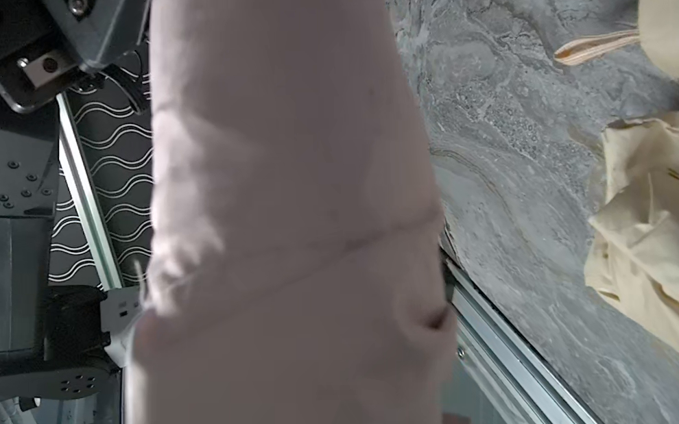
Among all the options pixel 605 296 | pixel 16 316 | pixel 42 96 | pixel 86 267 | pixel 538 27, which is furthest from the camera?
pixel 86 267

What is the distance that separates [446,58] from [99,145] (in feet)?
1.675

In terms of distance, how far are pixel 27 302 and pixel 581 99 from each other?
425 millimetres

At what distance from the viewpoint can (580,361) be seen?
1.157ft

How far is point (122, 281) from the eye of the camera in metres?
0.756

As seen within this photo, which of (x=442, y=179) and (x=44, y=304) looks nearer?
(x=44, y=304)

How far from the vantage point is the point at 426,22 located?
425mm

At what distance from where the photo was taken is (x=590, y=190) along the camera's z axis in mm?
309

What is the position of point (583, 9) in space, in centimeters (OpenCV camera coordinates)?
(13.7, -11.0, 28.3)

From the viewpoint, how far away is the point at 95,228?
0.673m

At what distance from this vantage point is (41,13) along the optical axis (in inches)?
6.44

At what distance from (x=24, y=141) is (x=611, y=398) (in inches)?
16.16

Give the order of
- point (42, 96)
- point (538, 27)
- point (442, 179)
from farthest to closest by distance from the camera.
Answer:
point (442, 179)
point (538, 27)
point (42, 96)

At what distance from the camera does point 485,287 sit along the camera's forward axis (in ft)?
1.431

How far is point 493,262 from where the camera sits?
1.361 feet

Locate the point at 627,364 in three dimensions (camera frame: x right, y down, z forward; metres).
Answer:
(0.174, 0.086, 0.316)

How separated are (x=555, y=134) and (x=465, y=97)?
0.093 m

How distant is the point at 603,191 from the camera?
0.991 ft

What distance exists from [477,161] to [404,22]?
15.2 cm

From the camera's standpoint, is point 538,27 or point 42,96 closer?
point 42,96

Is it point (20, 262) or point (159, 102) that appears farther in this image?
point (20, 262)

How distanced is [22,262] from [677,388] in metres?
0.435

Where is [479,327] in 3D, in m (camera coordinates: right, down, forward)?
(0.125, 0.099, 0.452)
